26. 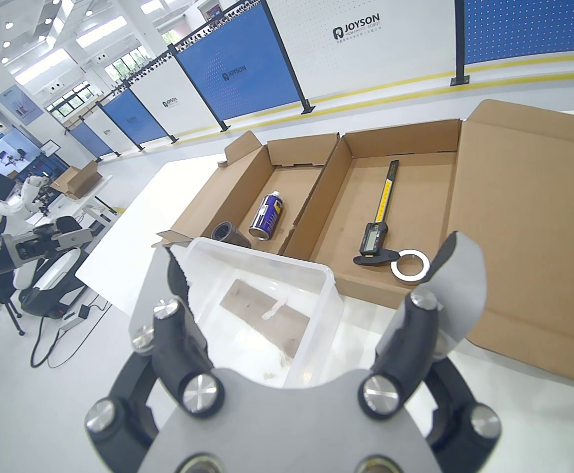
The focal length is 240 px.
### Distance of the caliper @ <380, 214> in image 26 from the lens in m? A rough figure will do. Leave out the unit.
0.40

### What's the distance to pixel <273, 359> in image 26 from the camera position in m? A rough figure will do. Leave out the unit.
0.35

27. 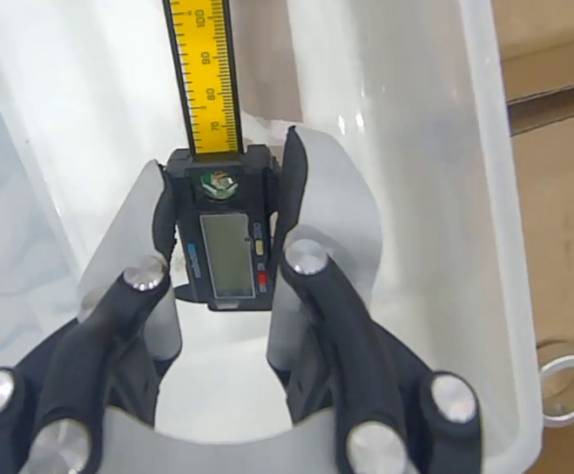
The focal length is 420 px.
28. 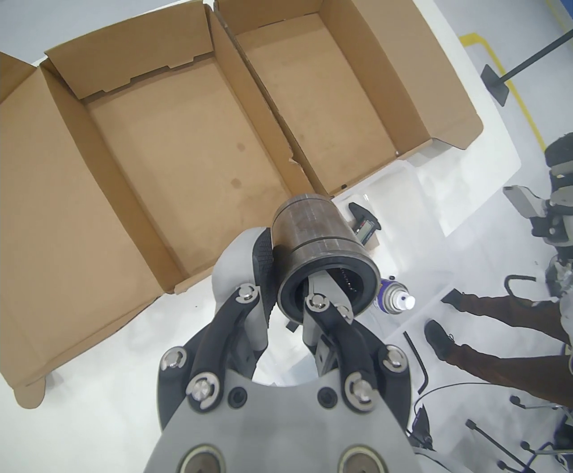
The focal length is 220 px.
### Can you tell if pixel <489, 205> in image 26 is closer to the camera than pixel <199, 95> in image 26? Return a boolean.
True

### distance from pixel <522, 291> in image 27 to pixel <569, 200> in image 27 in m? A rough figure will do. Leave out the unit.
0.12

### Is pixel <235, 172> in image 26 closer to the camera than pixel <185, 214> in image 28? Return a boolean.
False

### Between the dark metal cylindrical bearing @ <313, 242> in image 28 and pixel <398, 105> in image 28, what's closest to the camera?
dark metal cylindrical bearing @ <313, 242> in image 28

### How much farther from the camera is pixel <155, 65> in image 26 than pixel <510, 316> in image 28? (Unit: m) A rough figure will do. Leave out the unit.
2.32

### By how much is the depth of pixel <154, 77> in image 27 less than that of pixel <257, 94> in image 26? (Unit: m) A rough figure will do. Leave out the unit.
2.71

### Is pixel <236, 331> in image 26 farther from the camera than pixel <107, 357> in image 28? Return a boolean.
True

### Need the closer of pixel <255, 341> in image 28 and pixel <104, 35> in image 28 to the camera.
pixel <255, 341> in image 28

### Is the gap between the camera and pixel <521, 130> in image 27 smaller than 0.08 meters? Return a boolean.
False

